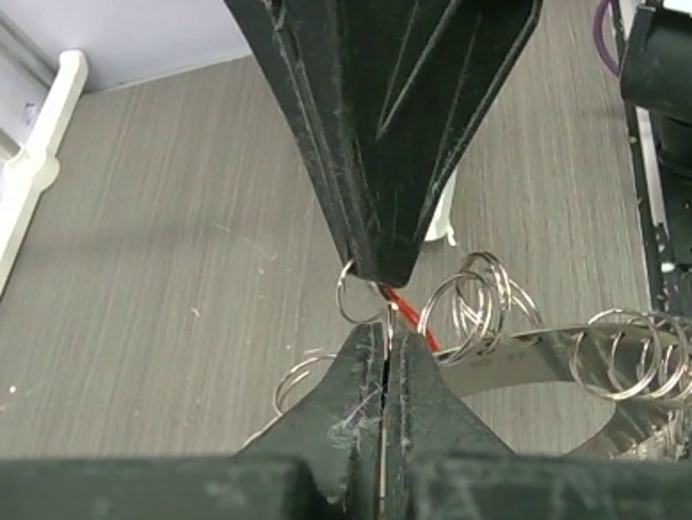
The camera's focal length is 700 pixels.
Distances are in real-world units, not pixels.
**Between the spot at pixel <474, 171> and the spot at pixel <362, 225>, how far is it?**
45.9 centimetres

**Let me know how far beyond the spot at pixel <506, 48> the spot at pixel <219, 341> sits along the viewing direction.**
45.4 centimetres

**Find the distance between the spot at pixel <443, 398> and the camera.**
10.1 centimetres

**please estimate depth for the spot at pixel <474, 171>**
60.1 centimetres

